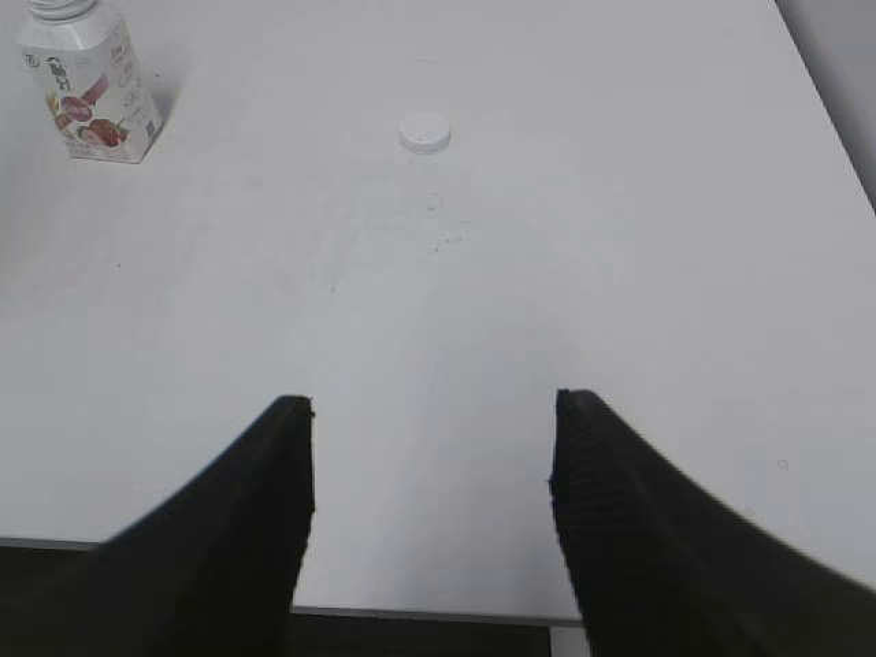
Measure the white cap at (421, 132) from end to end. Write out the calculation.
Actual span ≈ 3.9 cm
Opposite edges: (400, 132), (449, 132)
Span in the image = 449 - 400 = 49 px
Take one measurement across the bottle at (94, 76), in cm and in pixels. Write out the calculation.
Actual span ≈ 6.6 cm
Opposite edges: (45, 95), (137, 61)
Span in the image = √((137 - 45)² + (95 - 61)²) = 98 px
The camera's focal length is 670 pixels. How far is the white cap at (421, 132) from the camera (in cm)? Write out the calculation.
Depth = focal length × actual span / span in the image = 670 × 3.9 / 49 = 53.3 cm
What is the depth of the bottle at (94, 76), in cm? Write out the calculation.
Depth = focal length × actual span / span in the image = 670 × 6.6 / 98 = 45.1 cm
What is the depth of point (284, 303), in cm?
43.1
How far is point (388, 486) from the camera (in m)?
0.36
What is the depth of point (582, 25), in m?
0.63
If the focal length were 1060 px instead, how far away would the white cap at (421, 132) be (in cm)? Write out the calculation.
Depth = focal length × actual span / span in the image = 1060 × 3.9 / 49 = 84.4 cm
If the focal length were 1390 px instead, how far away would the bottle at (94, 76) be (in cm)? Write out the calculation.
Depth = focal length × actual span / span in the image = 1390 × 6.6 / 98 = 93.6 cm
